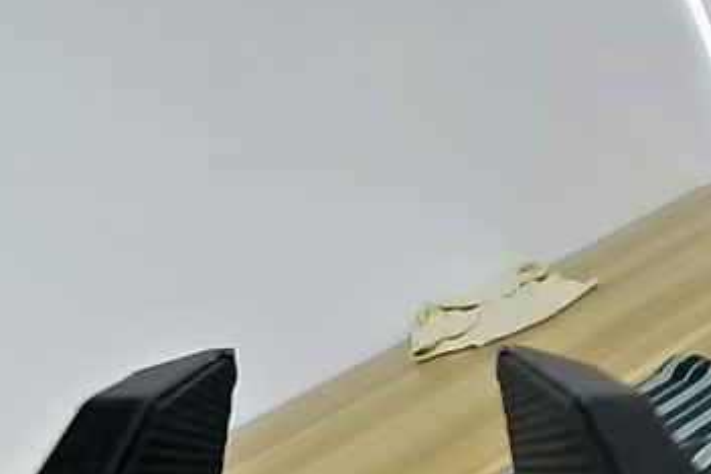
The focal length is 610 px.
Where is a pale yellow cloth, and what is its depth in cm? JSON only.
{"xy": [533, 292], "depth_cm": 75.2}
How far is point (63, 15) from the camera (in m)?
0.665
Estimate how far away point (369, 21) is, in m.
0.773
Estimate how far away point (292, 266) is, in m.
0.746
